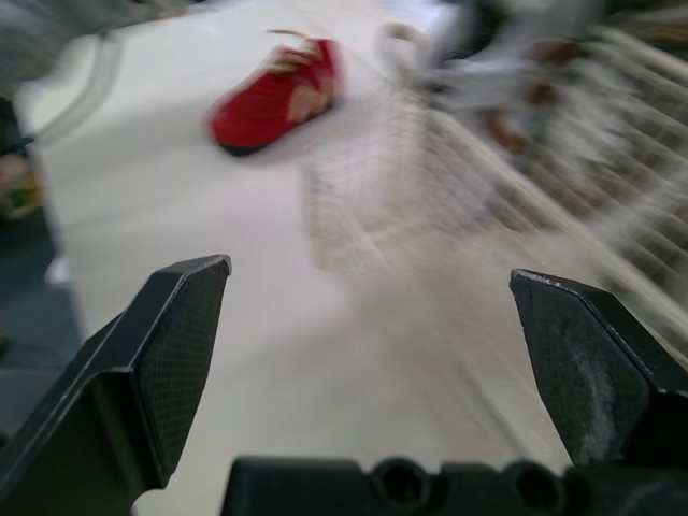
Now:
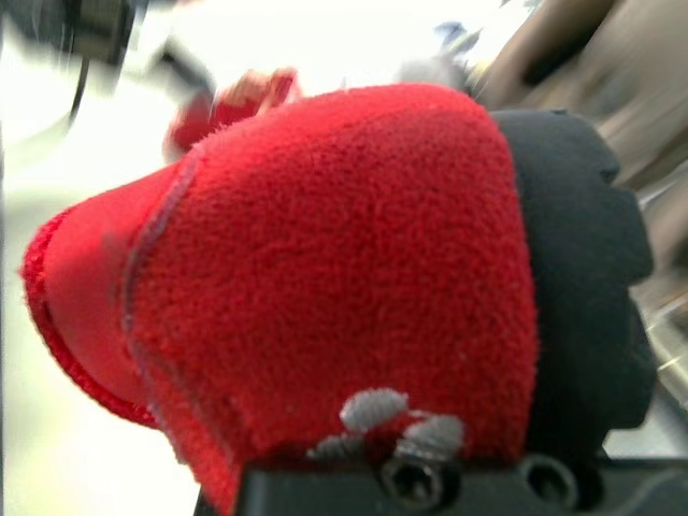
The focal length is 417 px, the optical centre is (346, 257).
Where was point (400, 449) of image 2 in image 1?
moved
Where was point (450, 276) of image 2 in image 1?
out of view
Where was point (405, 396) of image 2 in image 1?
out of view
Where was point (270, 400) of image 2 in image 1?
out of view
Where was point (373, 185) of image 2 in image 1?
out of view
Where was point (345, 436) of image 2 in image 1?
out of view
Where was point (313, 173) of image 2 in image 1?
out of view
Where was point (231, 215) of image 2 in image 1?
out of view
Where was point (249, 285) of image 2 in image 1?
out of view
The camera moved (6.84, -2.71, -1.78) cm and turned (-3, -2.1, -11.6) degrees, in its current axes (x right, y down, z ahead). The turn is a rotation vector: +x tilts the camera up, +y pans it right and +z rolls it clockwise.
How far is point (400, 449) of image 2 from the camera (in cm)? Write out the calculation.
In image 1: it moved, so can't triangulate
Depth ≈ 6.0 cm
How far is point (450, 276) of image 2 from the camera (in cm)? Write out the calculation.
In image 1: out of view, so can't triangulate
Depth ≈ 5.6 cm
